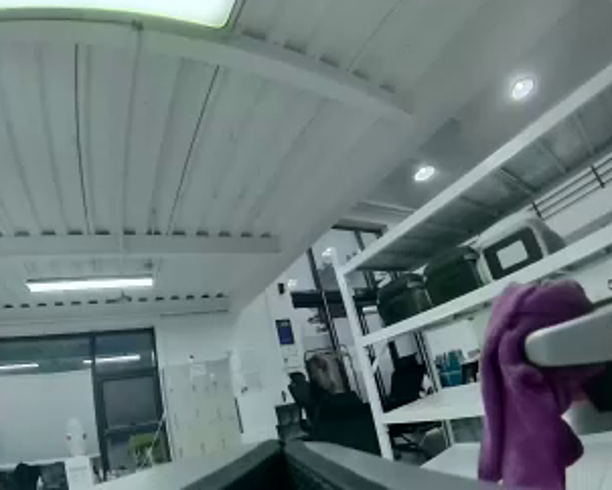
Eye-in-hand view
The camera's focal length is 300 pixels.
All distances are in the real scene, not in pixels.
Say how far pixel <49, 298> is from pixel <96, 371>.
about 1.25 metres

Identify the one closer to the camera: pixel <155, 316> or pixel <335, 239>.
pixel <155, 316>

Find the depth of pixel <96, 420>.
about 3.18 metres

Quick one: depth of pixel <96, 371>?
about 3.52 metres

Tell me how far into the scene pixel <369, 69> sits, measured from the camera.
about 1.86 metres

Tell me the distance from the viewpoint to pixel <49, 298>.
about 3.17 metres

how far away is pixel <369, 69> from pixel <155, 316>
about 4.18 metres

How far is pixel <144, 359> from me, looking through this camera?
about 3.98 metres

